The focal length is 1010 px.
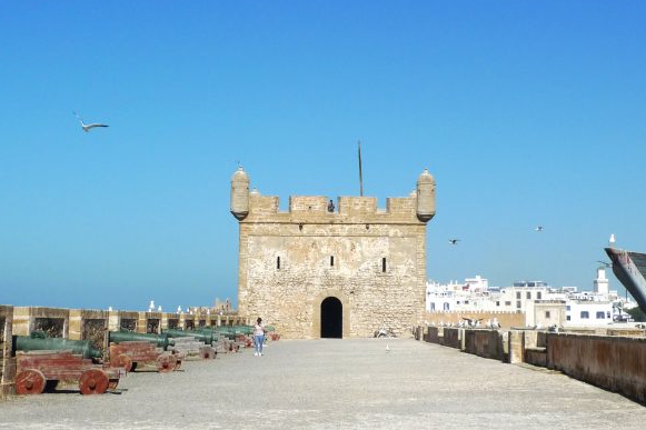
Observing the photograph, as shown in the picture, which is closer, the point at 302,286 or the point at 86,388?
the point at 86,388

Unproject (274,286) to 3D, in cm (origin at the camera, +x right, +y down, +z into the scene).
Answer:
(-206, 299, 4236)

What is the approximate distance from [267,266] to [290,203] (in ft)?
9.20

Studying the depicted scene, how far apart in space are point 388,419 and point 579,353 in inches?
259

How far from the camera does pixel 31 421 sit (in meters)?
9.46

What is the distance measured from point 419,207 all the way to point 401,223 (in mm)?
1027

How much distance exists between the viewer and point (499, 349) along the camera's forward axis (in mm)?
21304

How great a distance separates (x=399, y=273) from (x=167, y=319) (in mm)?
19332

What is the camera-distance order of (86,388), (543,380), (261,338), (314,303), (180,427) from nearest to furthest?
(180,427) < (86,388) < (543,380) < (261,338) < (314,303)

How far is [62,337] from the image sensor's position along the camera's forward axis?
588 inches

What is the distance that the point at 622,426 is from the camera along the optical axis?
9.46 metres

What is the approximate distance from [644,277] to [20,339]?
12944 mm

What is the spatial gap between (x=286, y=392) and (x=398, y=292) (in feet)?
97.4

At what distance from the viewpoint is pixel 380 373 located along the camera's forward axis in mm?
16717

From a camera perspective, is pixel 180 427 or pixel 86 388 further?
pixel 86 388

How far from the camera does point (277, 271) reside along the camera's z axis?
42.4 metres

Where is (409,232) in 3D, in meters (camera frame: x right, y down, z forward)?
(3.65, 0.74, 42.53)

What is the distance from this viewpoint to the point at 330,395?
12.6m

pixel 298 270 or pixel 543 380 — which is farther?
pixel 298 270

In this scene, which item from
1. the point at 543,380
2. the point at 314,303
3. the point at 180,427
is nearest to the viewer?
the point at 180,427

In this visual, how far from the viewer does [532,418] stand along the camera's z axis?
396 inches

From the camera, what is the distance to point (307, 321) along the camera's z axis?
4222cm

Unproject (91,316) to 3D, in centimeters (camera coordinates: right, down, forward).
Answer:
(-385, 168, 1670)
